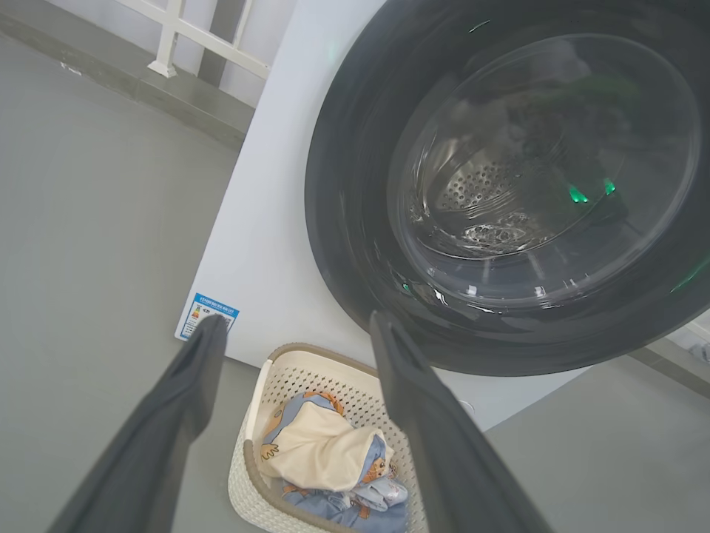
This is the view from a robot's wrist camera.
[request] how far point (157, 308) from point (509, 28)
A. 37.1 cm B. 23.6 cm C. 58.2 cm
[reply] C
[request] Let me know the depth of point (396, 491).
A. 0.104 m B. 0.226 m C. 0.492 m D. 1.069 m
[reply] C
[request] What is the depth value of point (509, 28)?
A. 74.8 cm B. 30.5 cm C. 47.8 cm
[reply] B
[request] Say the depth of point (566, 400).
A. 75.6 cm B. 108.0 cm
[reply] B
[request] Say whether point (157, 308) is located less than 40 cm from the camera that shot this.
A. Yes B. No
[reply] B
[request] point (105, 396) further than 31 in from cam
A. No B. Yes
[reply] A
